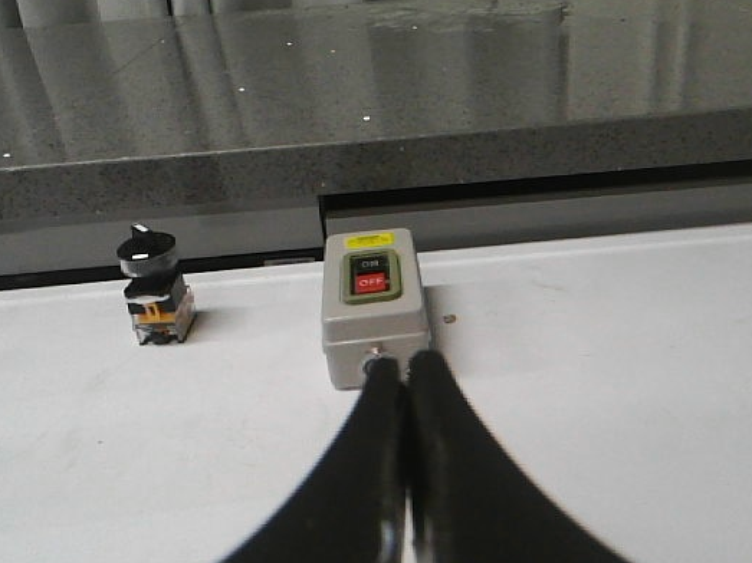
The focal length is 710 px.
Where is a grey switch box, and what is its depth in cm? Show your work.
Pixel: (374, 315)
Edge pixels: (322, 315), (423, 299)
Apparent size = sqrt((423 - 322)^2 + (315 - 299)^2) = 102 px
Actual size ≈ 5.6 cm
Distance from the camera = focal length * actual size / apparent size = 710 * 5.6 / 102 = 39.0 cm
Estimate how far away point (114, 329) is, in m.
0.475
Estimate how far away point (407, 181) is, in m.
0.511
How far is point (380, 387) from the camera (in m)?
0.099
